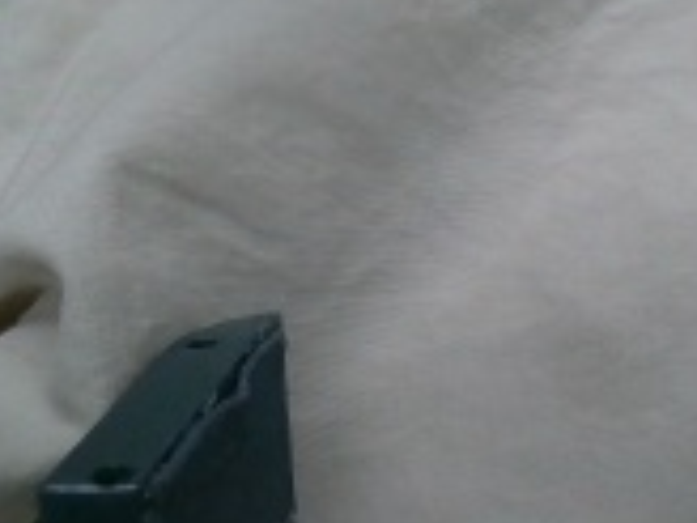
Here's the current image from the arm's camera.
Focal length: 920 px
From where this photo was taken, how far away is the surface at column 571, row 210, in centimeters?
about 10.8 cm
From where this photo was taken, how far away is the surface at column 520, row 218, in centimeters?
about 10.8 cm
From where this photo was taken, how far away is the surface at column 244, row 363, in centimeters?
about 8.7 cm
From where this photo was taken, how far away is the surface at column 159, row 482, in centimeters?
about 6.7 cm
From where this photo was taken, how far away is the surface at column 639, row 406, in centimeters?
about 9.5 cm
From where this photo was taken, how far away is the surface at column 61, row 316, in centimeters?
about 10.5 cm
